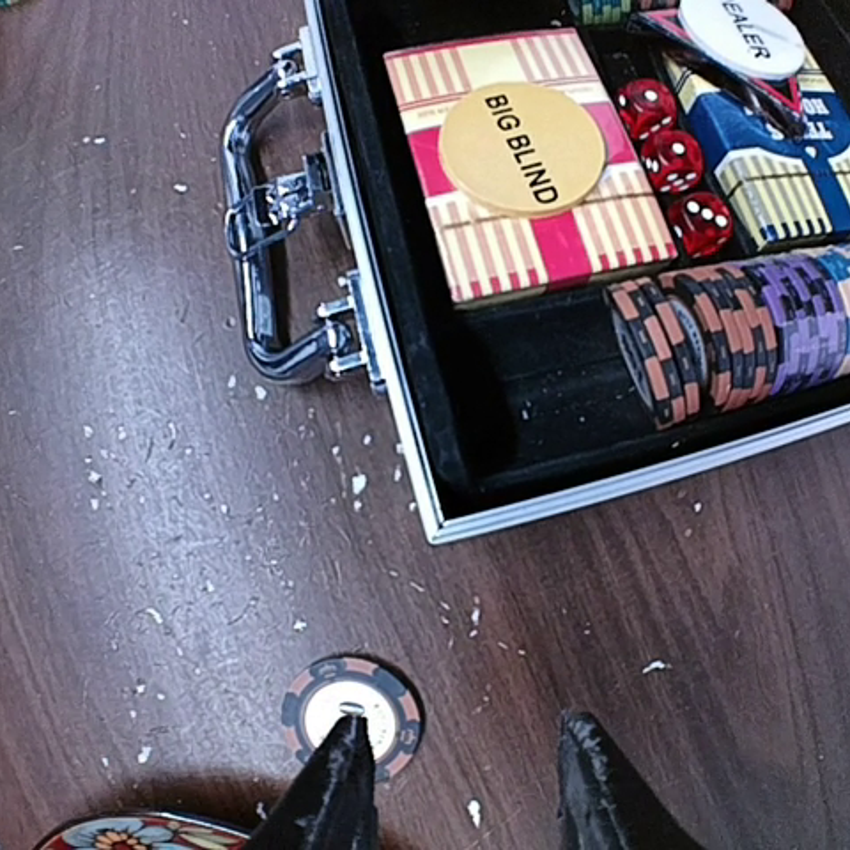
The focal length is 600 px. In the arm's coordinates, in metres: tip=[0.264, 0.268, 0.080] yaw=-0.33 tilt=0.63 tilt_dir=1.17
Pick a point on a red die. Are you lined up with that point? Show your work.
Red die: at (700, 216)
Going straight down, the gripper lands at: (456, 668)
Offset right in the image ≈ 0.075 m
Offset up in the image ≈ 0.127 m
Image right, in the arm's axes = (cos(yaw), sin(yaw)) = (cos(-0.33), sin(-0.33)) = (0.946, -0.324)
Image up, in the arm's axes = (-sin(yaw), cos(yaw)) = (0.324, 0.946)
Move = offset right · image right + offset up · image up = 0.075 · (0.946, -0.324) + 0.127 · (0.324, 0.946) = (0.112, 0.096) m
New position = tip + move = (0.264, 0.268) + (0.112, 0.096) = (0.376, 0.364) m
Length of the move = √(0.112² + 0.096²) = 0.148 m
Lined up (within 0.02 m)? 0.148 ≥ 0.02, so no
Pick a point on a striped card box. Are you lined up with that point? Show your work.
Striped card box: at (613, 238)
Going straight down, the gripper lands at: (456, 668)
Offset right in the image ≈ 0.044 m
Offset up in the image ≈ 0.115 m
Image right, in the arm's axes = (cos(yaw), sin(yaw)) = (cos(-0.33), sin(-0.33)) = (0.946, -0.324)
Image up, in the arm's axes = (-sin(yaw), cos(yaw)) = (0.324, 0.946)
Move = offset right · image right + offset up · image up = 0.044 · (0.946, -0.324) + 0.115 · (0.324, 0.946) = (0.079, 0.095) m
New position = tip + move = (0.264, 0.268) + (0.079, 0.095) = (0.343, 0.363) m
Length of the move = √(0.079² + 0.095²) = 0.124 m
Lined up (within 0.02 m)? 0.124 ≥ 0.02, so no
